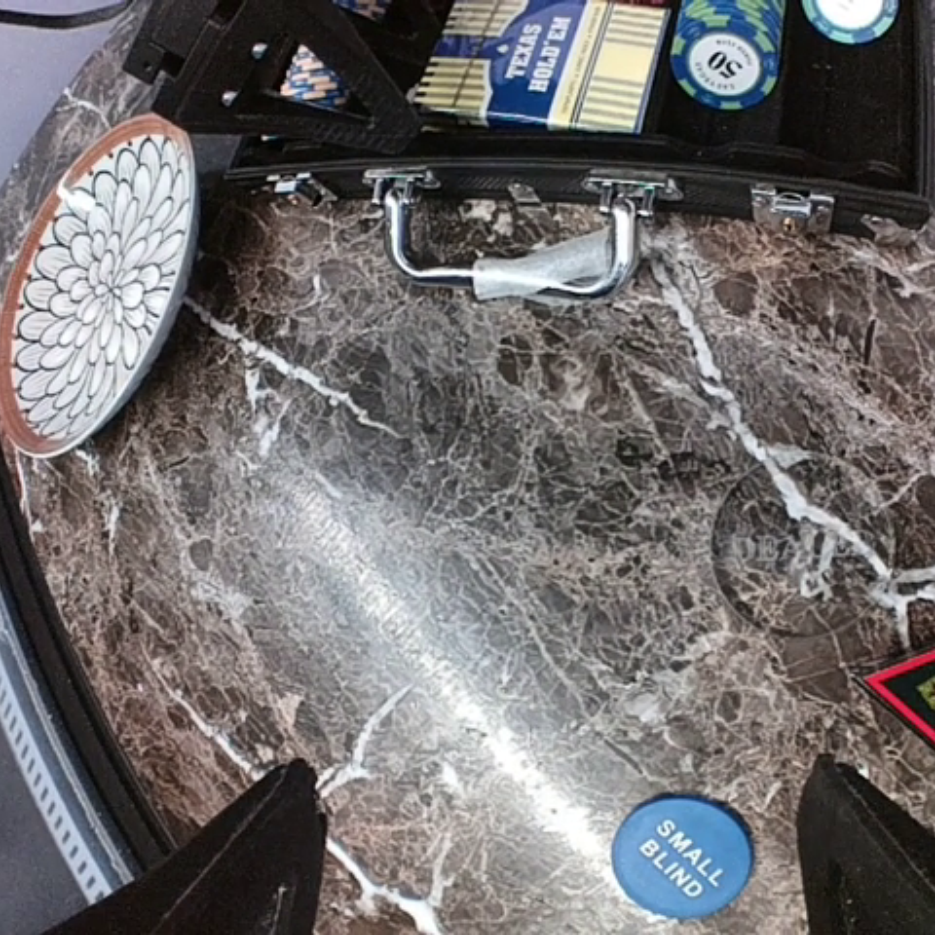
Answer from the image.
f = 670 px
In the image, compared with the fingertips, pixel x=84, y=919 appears lower.
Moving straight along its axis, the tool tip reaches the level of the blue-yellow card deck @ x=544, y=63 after 21cm.
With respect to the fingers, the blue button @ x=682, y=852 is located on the right.
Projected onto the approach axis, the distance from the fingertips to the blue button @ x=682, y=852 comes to 6cm.
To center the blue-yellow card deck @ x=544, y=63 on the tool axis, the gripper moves 1cm left and 13cm up.
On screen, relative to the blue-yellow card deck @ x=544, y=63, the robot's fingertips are lower.
